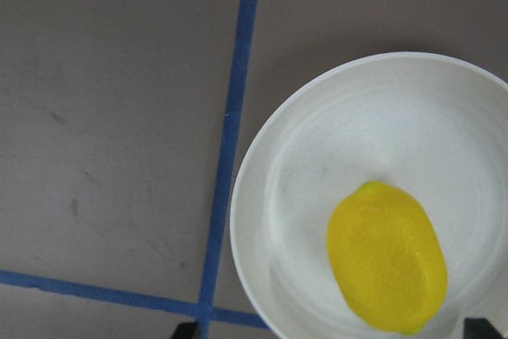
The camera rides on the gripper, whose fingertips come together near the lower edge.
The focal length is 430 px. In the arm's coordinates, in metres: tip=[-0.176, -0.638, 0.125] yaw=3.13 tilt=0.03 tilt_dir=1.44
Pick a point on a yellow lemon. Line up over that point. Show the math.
Yellow lemon: at (383, 248)
Spot straight below the gripper: (317, 238)
Gap right in the image ~ 0.031 m
Gap up in the image ~ 0.011 m (as if seen from straight overhead; perspective puts the point's pixel below the landing spot)
Image right, in the arm's axes = (cos(yaw), sin(yaw)) = (cos(3.13), sin(3.13)) = (-1.000, 0.012)
Image up, in the arm's axes = (-sin(yaw), cos(yaw)) = (-0.012, -1.000)
Move = gap right * image right + gap up * image up = 0.031 * (-1.000, 0.012) + 0.011 * (-0.012, -1.000) = (-0.031, -0.011) m
New position = tip + move = (-0.176, -0.638) + (-0.031, -0.011) = (-0.207, -0.649) m
Distance to move = sqrt((-0.031)**2 + (-0.011)**2) = 0.033 m
Lined up to begin with (within 0.02 m)? 0.033 >= 0.02, so no
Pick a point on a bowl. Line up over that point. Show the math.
Bowl: at (422, 123)
Spot straight below the gripper: (317, 238)
Gap right in the image ~ 0.064 m
Gap up in the image ~ 0.073 m
Image right, in the arm's axes = (cos(yaw), sin(yaw)) = (cos(3.13), sin(3.13)) = (-1.000, 0.012)
Image up, in the arm's axes = (-sin(yaw), cos(yaw)) = (-0.012, -1.000)
Move = gap right * image right + gap up * image up = 0.064 * (-1.000, 0.012) + 0.073 * (-0.012, -1.000) = (-0.065, -0.072) m
New position = tip + move = (-0.176, -0.638) + (-0.065, -0.072) = (-0.241, -0.710) m
Distance to move = sqrt((-0.065)**2 + (-0.072)**2) = 0.097 m
Lined up to begin with (within 0.02 m)? 0.097 >= 0.02, so no
